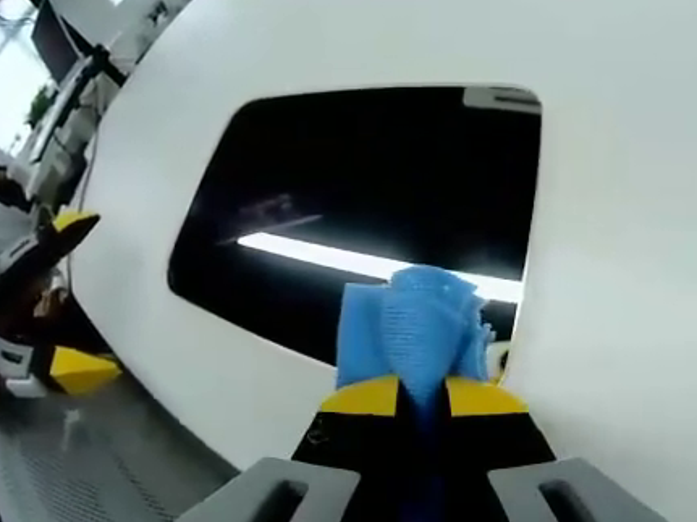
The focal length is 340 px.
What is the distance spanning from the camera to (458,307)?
0.371 ft

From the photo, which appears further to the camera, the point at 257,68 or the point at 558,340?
the point at 257,68

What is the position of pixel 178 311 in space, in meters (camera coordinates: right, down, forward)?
(-0.123, 0.038, 0.222)

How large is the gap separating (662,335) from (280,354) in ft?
0.590

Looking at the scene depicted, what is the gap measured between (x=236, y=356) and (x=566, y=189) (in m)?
0.195

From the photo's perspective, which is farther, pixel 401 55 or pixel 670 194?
pixel 401 55

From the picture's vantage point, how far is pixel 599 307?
11.1 centimetres

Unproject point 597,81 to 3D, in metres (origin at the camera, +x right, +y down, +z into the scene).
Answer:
(0.138, -0.100, 0.134)

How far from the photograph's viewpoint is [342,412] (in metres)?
0.086

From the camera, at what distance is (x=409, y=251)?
15.1cm

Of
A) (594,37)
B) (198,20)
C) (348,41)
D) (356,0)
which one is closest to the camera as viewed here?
(594,37)

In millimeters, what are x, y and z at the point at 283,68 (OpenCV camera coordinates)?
(-63, -164, 260)

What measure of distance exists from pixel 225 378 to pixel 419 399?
131 millimetres

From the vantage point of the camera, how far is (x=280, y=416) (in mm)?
163

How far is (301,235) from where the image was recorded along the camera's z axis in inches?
7.19

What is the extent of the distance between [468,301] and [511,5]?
8.85 inches

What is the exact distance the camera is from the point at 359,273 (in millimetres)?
160

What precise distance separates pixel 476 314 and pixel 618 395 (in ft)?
0.240

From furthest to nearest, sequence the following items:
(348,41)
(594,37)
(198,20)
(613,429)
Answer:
1. (198,20)
2. (348,41)
3. (594,37)
4. (613,429)

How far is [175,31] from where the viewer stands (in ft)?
1.766

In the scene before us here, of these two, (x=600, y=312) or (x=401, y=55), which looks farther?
(x=401, y=55)

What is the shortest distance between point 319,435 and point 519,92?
179 mm

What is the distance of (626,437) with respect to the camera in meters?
0.090
